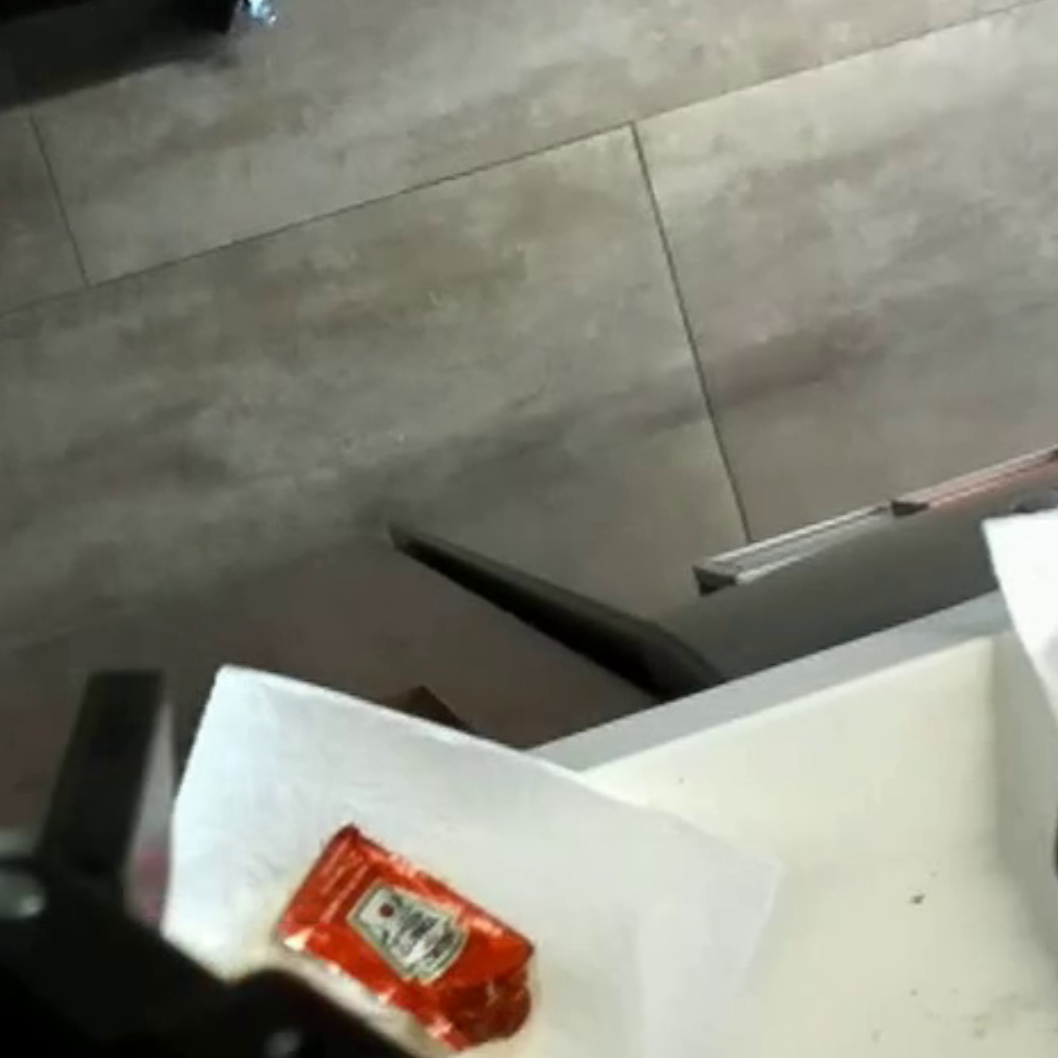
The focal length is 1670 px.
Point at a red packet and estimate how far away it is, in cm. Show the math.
Location: (372, 922)
Edge pixels: (306, 878), (526, 1016)
Apparent size = √((526 - 306)² + (1016 - 878)²) = 260 px
Physical size ≈ 7.9 cm
Depth = focal length × physical size / apparent size = 1670 × 7.9 / 260 = 50.7 cm
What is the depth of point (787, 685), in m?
0.515
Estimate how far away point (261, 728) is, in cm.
47.9
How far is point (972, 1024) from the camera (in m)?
0.514
